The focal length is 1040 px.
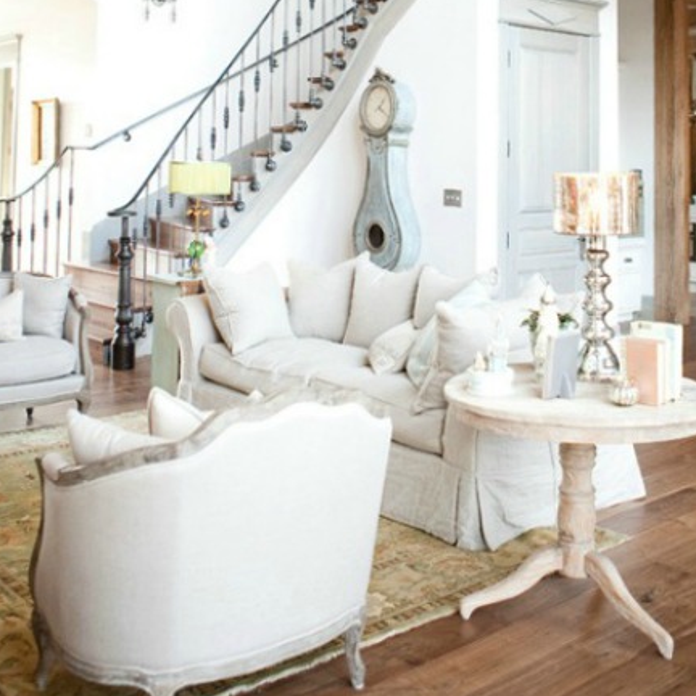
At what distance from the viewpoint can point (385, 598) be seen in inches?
137

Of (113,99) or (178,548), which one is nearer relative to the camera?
(178,548)

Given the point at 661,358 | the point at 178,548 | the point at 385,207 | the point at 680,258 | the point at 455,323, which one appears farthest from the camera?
the point at 680,258

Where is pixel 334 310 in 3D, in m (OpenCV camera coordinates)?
(-0.07, -0.21, 5.68)

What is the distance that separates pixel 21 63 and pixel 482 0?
227 inches

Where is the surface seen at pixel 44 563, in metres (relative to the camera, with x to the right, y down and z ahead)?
(-0.78, 0.55, 2.71)

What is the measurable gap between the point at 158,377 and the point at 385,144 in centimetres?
236

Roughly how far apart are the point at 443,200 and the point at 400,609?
453cm

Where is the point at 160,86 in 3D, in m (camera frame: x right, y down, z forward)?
(-1.81, -2.52, 10.00)

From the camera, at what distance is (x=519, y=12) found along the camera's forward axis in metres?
7.30

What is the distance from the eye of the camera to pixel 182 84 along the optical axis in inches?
397

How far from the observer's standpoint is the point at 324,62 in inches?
377

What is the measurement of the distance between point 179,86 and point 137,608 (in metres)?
8.31

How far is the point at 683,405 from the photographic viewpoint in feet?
10.4

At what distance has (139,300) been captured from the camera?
8.53 m

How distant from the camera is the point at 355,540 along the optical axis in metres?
2.80

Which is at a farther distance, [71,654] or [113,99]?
[113,99]

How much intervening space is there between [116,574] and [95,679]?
11.9 inches

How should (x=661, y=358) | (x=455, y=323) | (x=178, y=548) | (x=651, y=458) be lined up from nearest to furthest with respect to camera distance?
1. (x=178, y=548)
2. (x=661, y=358)
3. (x=455, y=323)
4. (x=651, y=458)

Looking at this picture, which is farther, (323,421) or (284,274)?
(284,274)

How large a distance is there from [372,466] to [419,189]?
5116 millimetres

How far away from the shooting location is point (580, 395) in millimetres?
3292

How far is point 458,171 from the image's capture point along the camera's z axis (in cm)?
734
